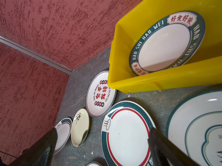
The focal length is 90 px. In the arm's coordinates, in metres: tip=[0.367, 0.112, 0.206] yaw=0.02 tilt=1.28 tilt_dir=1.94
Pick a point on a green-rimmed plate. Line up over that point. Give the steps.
Green-rimmed plate: pixel (127, 133)
Going straight down, the gripper lands at: (167, 144)
Gap right in the image ≈ -0.093 m
Gap up in the image ≈ 0.031 m
Image right, in the arm's axes = (cos(yaw), sin(yaw)) = (cos(0.02), sin(0.02)) = (1.000, 0.020)
Image up, in the arm's axes = (-sin(yaw), cos(yaw)) = (-0.020, 1.000)
Move = gap right × image right + gap up × image up = -0.093 × (1.000, 0.020) + 0.031 × (-0.020, 1.000) = (-0.094, 0.029) m
Target = tip + move = (0.367, 0.112) + (-0.094, 0.029) = (0.273, 0.141) m
Length of the move = √((-0.094)² + 0.029²) = 0.098 m
Lined up already (within 0.02 m)? 0.098 ≥ 0.02, so no
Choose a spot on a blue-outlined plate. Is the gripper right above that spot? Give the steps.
Blue-outlined plate: pixel (203, 126)
Going straight down, the gripper lands at: (167, 144)
Gap right in the image ≈ 0.068 m
Gap up in the image ≈ 0.021 m
Image right, in the arm's axes = (cos(yaw), sin(yaw)) = (cos(0.02), sin(0.02)) = (1.000, 0.020)
Image up, in the arm's axes = (-sin(yaw), cos(yaw)) = (-0.020, 1.000)
Move = gap right × image right + gap up × image up = 0.068 × (1.000, 0.020) + 0.021 × (-0.020, 1.000) = (0.068, 0.022) m
Target = tip + move = (0.367, 0.112) + (0.068, 0.022) = (0.435, 0.134) m
Length of the move = √(0.068² + 0.022²) = 0.071 m
Lined up (within 0.02 m)? 0.071 ≥ 0.02, so no
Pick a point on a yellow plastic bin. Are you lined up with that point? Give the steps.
Yellow plastic bin: pixel (157, 78)
Going straight down, the gripper lands at: (167, 144)
Gap right in the image ≈ 0.050 m (as if seen from straight overhead; perspective puts the point's pixel left of the landing spot)
Gap up in the image ≈ 0.087 m
Image right, in the arm's axes = (cos(yaw), sin(yaw)) = (cos(0.02), sin(0.02)) = (1.000, 0.020)
Image up, in the arm's axes = (-sin(yaw), cos(yaw)) = (-0.020, 1.000)
Move = gap right × image right + gap up × image up = 0.050 × (1.000, 0.020) + 0.087 × (-0.020, 1.000) = (0.048, 0.088) m
Target = tip + move = (0.367, 0.112) + (0.048, 0.088) = (0.415, 0.200) m
Length of the move = √(0.048² + 0.088²) = 0.100 m
Lined up (within 0.02 m)? 0.100 ≥ 0.02, so no
